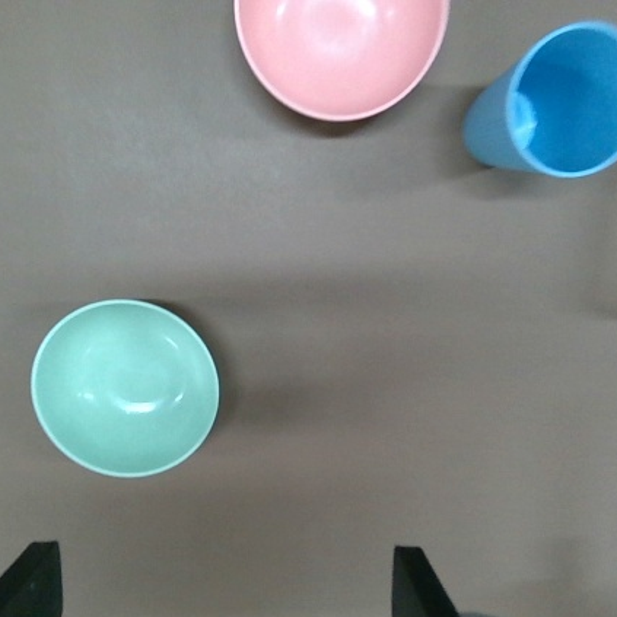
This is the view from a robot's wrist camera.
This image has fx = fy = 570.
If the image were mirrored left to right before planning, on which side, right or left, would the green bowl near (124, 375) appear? Right.
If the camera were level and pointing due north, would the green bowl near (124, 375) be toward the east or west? West.
